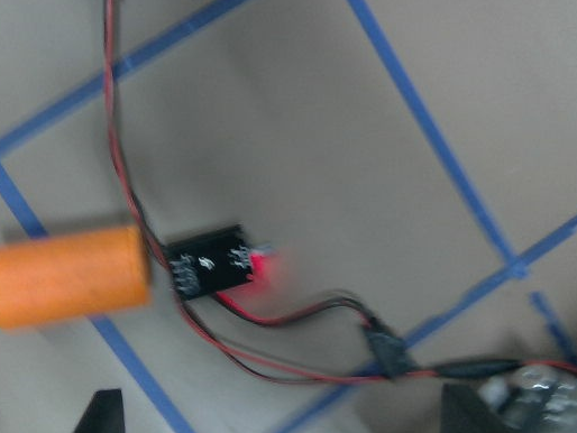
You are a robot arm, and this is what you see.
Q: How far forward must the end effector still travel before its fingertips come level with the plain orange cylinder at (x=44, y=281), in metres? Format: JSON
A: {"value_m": 0.110}
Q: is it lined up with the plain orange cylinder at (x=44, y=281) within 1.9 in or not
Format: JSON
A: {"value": false}
